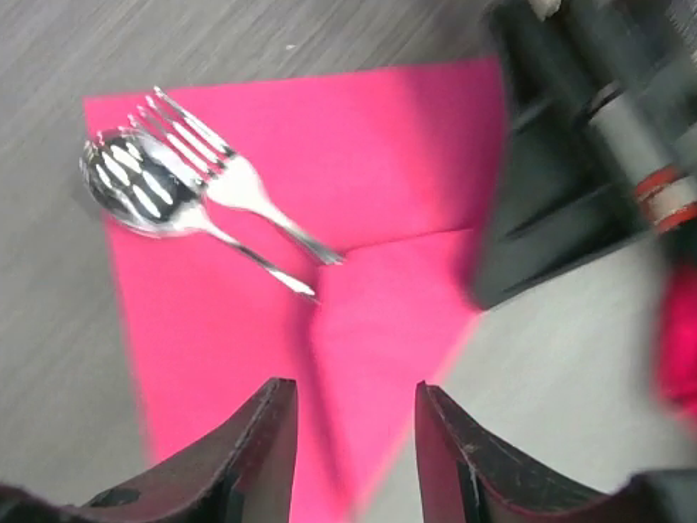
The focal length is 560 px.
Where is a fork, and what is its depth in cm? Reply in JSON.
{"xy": [234, 186], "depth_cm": 24.3}
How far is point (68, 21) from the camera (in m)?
0.229
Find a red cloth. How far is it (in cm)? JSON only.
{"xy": [376, 158], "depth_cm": 25.8}
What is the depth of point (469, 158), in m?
0.267
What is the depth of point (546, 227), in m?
0.230
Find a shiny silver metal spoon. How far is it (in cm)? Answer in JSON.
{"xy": [133, 173], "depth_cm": 21.8}
